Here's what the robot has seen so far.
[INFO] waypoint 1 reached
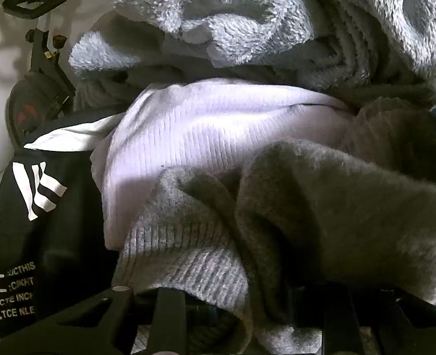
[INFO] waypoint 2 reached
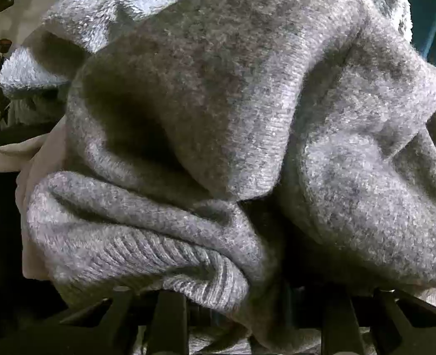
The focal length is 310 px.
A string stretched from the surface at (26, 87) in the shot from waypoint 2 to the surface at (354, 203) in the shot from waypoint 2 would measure 25.7cm.
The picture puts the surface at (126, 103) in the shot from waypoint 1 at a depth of 29.3cm.
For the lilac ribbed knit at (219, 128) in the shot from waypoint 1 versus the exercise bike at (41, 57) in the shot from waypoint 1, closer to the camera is the lilac ribbed knit.
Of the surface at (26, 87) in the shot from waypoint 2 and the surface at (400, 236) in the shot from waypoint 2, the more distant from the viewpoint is the surface at (26, 87) in the shot from waypoint 2.
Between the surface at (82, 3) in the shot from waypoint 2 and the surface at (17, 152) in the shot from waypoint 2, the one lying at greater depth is the surface at (17, 152) in the shot from waypoint 2.
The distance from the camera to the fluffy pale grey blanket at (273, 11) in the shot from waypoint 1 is 17.4cm.
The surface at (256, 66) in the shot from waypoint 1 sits 23.0cm from the camera.
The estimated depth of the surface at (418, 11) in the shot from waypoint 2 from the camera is 24.0cm.
